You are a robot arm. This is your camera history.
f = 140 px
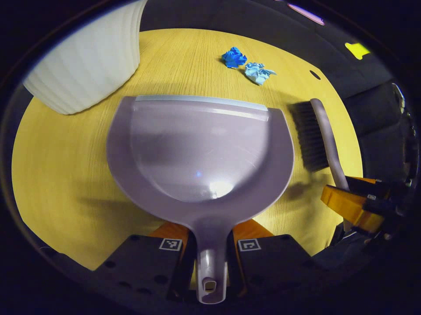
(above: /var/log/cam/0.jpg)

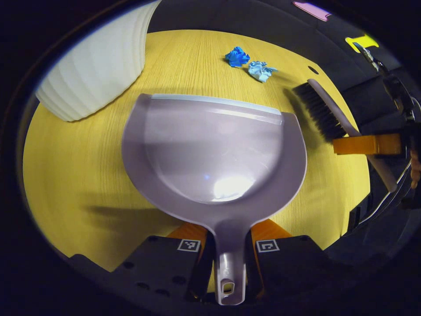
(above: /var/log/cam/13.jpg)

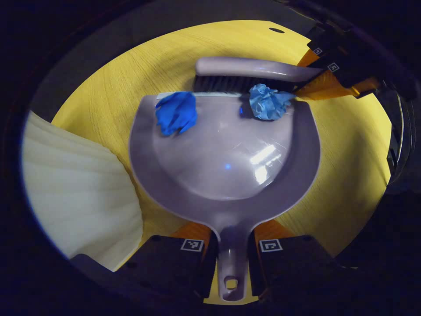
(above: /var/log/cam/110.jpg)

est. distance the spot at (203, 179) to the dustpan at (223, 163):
3.0 cm
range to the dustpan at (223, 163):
15.6 cm
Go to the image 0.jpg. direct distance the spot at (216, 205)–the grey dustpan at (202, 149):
7.2 cm
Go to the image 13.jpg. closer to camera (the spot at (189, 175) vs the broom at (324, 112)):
the spot at (189, 175)
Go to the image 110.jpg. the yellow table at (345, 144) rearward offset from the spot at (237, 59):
5.2 cm
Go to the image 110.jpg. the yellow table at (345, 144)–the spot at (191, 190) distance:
26.1 cm
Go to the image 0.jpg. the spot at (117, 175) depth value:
10.8 cm
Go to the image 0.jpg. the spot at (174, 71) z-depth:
18.8 cm
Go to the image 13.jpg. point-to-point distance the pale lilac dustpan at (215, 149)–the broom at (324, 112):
22.9 cm
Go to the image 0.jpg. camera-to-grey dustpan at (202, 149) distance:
15.9 cm
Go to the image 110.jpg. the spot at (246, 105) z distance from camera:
15.8 cm
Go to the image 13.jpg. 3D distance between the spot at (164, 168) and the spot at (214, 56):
26.6 cm
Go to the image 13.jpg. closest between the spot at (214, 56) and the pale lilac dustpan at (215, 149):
the pale lilac dustpan at (215, 149)
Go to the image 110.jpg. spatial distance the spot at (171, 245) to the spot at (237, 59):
18.6 cm
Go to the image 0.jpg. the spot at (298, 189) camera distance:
18.5 cm
